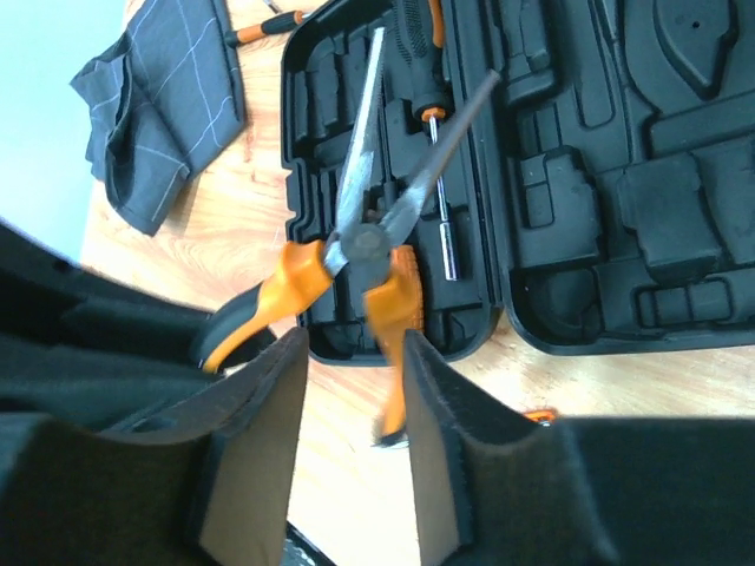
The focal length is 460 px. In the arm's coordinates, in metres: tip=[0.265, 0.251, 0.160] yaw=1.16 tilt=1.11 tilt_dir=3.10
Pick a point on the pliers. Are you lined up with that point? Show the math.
Pliers: at (362, 241)
Spot straight below the gripper: (489, 337)
Error right in the picture ≈ 0.014 m (measured parallel to the ground, though from here the point appears left of the landing spot)
Error up in the picture ≈ 0.029 m
Picture right, in the arm's axes = (cos(yaw), sin(yaw)) = (cos(1.16), sin(1.16)) = (0.399, 0.917)
Picture up, in the arm's axes = (-sin(yaw), cos(yaw)) = (-0.917, 0.399)
Move = error right * picture right + error up * picture up = 0.014 * (0.399, 0.917) + 0.029 * (-0.917, 0.399) = (-0.021, 0.024) m
Target = tip + move = (0.265, 0.251) + (-0.021, 0.024) = (0.244, 0.275) m
Length of the move = sqrt((-0.021)^2 + 0.024^2) = 0.032 m
Lined up (within 0.02 m)? 0.032 >= 0.02, so no
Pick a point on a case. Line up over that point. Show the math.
Case: at (602, 177)
Spot straight below the gripper: (489, 337)
Error right in the picture ≈ 0.056 m
Error up in the picture ≈ 0.080 m
Picture right, in the arm's axes = (cos(yaw), sin(yaw)) = (cos(1.16), sin(1.16)) = (0.399, 0.917)
Picture up, in the arm's axes = (-sin(yaw), cos(yaw)) = (-0.917, 0.399)
Move = error right * picture right + error up * picture up = 0.056 * (0.399, 0.917) + 0.080 * (-0.917, 0.399) = (-0.051, 0.083) m
Target = tip + move = (0.265, 0.251) + (-0.051, 0.083) = (0.214, 0.334) m
Length of the move = sqrt((-0.051)^2 + 0.083^2) = 0.097 m
Lined up before moving (within 0.02 m)? 0.097 >= 0.02, so no
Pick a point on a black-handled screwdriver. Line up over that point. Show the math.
Black-handled screwdriver: at (420, 30)
Spot straight below the gripper: (489, 337)
Error right in the picture ≈ -0.033 m
Error up in the picture ≈ 0.183 m
Picture right, in the arm's axes = (cos(yaw), sin(yaw)) = (cos(1.16), sin(1.16)) = (0.399, 0.917)
Picture up, in the arm's axes = (-sin(yaw), cos(yaw)) = (-0.917, 0.399)
Move = error right * picture right + error up * picture up = -0.033 * (0.399, 0.917) + 0.183 * (-0.917, 0.399) = (-0.181, 0.043) m
Target = tip + move = (0.265, 0.251) + (-0.181, 0.043) = (0.084, 0.294) m
Length of the move = sqrt((-0.181)^2 + 0.043^2) = 0.186 m
Lined up before moving (within 0.02 m)? 0.186 >= 0.02, so no
